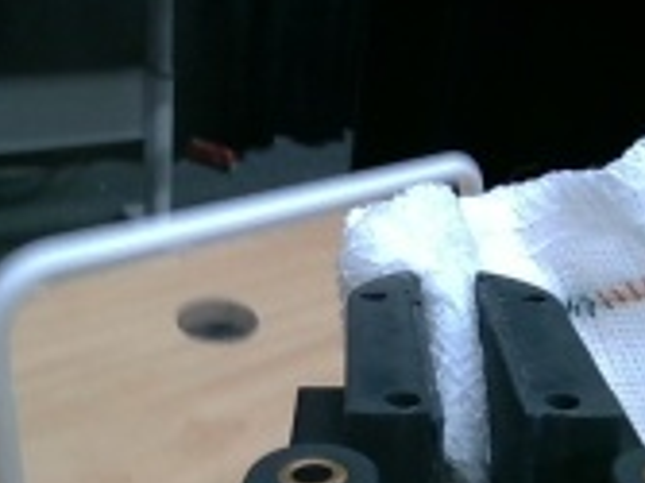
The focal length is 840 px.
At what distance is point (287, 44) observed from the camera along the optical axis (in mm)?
2481

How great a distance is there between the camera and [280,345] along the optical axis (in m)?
0.497

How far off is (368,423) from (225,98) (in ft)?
7.887

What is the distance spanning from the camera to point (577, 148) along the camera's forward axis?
1456 mm

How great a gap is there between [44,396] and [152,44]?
144.5 centimetres

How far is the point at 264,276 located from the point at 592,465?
19.72 inches

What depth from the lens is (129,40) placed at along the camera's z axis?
6.659 feet

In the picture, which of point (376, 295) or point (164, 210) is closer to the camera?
point (376, 295)

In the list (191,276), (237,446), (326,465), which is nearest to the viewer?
(326,465)

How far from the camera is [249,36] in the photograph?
2387 mm

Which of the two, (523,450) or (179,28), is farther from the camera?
(179,28)

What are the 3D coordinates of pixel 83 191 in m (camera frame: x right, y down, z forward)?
(-0.589, -0.120, 2.117)

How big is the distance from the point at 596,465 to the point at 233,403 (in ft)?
1.261

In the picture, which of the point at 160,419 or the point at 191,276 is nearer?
the point at 160,419

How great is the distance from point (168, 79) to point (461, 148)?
25.12 inches

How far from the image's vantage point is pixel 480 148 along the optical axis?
1638mm

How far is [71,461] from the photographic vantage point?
0.392 meters

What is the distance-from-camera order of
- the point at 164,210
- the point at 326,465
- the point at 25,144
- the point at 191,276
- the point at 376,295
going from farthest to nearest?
the point at 164,210 → the point at 25,144 → the point at 191,276 → the point at 376,295 → the point at 326,465

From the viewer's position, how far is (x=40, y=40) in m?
1.913

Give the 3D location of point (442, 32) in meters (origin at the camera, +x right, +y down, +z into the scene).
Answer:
(0.212, -0.364, 1.494)

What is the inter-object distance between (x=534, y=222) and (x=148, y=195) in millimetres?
1819

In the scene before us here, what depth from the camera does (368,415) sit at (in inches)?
2.90

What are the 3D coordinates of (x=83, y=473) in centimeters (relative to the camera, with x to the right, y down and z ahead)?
(-11.0, 10.7, 38.6)
